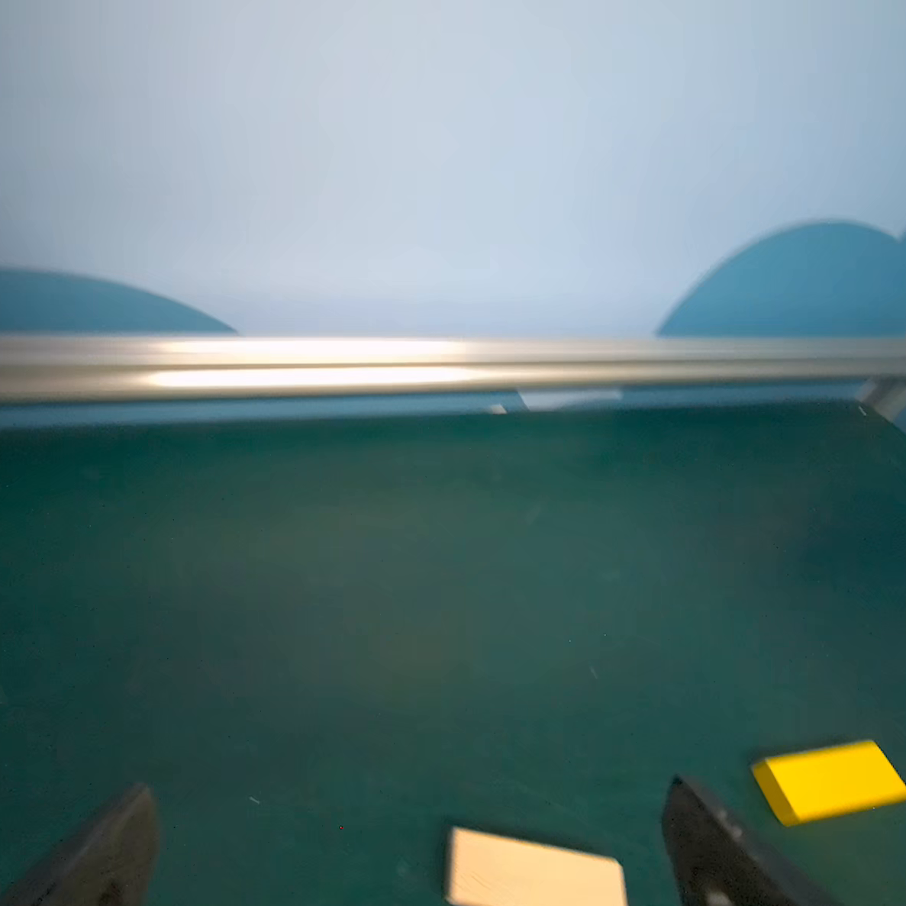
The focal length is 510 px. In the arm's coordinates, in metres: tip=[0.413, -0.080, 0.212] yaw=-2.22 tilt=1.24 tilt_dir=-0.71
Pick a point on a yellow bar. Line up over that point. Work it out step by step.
Yellow bar: pixel (836, 780)
Where the gripper would land: (342, 894)
Offset right in the picture ~ 0.289 m
Offset up in the picture ~ 0.052 m
Picture right, in the arm's axes = (cos(yaw), sin(yaw)) = (cos(-2.22), sin(-2.22)) = (-0.605, -0.797)
Picture up, in the arm's axes = (-sin(yaw), cos(yaw)) = (0.797, -0.605)
Move = offset right * picture right + offset up * picture up = 0.289 * (-0.605, -0.797) + 0.052 * (0.797, -0.605) = (-0.133, -0.262) m
New position = tip + move = (0.413, -0.080) + (-0.133, -0.262) = (0.280, -0.342) m
Length of the move = sqrt((-0.133)**2 + (-0.262)**2) = 0.294 m
Lined up already (within 0.02 m)? 0.294 >= 0.02, so no
